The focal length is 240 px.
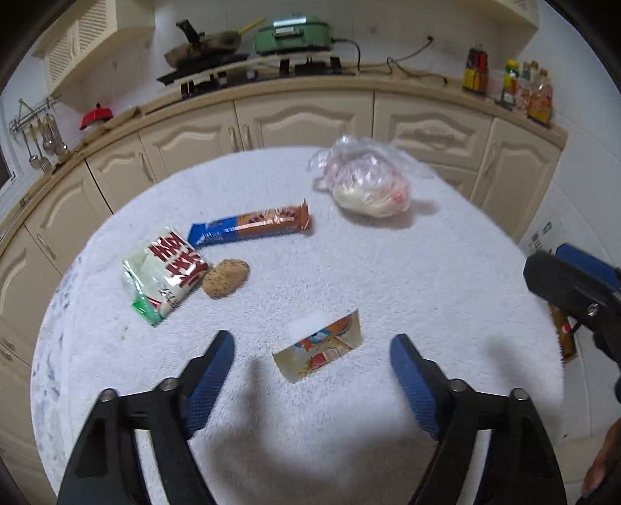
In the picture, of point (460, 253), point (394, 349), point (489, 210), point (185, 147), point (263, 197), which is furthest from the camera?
point (489, 210)

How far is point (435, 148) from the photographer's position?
2.244 ft

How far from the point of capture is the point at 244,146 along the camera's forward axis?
2.403ft

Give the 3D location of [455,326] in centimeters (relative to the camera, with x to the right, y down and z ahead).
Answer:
(8.6, 3.3, 12.3)

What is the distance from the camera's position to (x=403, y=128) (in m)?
0.649

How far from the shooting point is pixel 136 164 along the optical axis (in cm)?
74.8

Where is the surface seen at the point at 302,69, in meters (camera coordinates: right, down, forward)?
(-0.030, -0.752, 0.675)

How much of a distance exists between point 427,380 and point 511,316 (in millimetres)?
108

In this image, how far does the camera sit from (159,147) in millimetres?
705

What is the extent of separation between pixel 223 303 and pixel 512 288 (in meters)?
0.208

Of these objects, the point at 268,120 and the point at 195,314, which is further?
the point at 268,120

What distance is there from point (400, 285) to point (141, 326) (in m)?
0.186

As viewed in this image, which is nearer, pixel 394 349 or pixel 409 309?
pixel 394 349

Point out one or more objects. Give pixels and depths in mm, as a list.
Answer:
- table [446, 272]: 151 mm

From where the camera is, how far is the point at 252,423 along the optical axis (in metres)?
0.101

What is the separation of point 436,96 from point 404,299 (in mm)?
764

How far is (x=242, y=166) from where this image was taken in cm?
29.2

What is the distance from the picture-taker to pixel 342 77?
0.537 m
